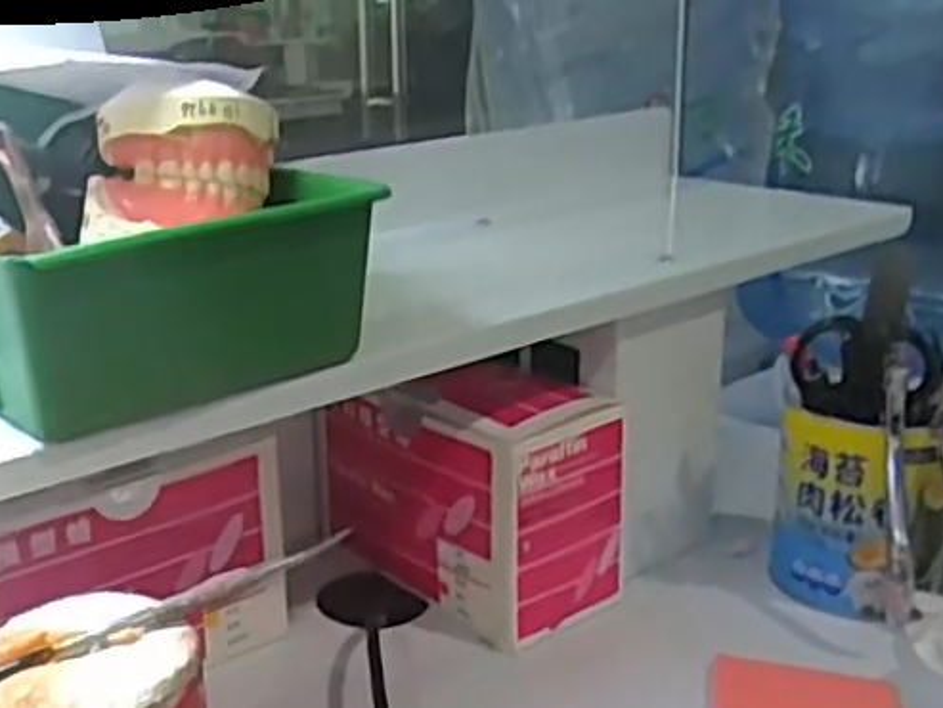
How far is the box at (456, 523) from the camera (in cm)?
60.5
